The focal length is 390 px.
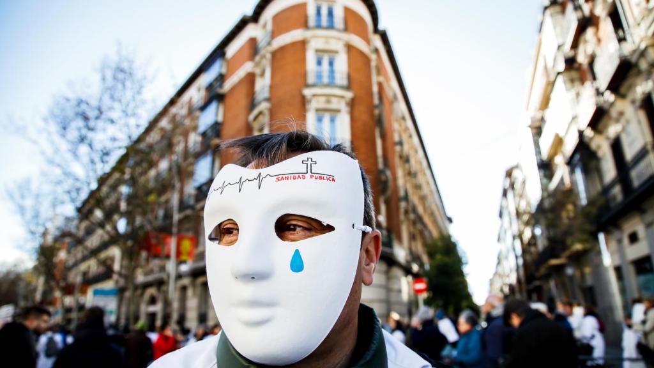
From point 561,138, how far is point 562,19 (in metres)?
6.35

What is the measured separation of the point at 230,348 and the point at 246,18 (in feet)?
74.9

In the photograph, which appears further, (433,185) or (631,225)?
(433,185)

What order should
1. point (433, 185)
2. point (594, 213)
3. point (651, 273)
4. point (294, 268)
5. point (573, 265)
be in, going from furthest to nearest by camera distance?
point (433, 185) → point (573, 265) → point (594, 213) → point (651, 273) → point (294, 268)

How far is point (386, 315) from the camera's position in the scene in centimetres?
1650

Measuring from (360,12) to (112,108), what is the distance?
12.6 m

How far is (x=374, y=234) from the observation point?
1.74 m

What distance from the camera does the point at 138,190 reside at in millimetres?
14141

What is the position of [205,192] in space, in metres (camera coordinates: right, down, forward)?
(-6.23, 0.44, 20.28)

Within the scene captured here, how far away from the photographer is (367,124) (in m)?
18.1

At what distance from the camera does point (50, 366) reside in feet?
21.6

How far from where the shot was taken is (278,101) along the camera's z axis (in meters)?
18.0

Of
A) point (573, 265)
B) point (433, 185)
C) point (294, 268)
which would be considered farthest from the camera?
point (433, 185)

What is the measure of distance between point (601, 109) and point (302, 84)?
39.4 feet

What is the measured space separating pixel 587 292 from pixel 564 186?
5.63 m

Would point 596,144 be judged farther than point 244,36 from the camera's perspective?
No

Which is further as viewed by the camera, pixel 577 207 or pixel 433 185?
pixel 433 185

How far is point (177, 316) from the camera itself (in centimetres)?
2244

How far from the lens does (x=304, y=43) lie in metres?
18.4

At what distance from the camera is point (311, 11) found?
18766 mm

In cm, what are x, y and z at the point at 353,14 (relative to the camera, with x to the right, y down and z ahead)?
(130, -831, 1931)

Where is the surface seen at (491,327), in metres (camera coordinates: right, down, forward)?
(2.30, 2.01, 5.52)

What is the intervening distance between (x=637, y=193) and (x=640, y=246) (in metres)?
2.45
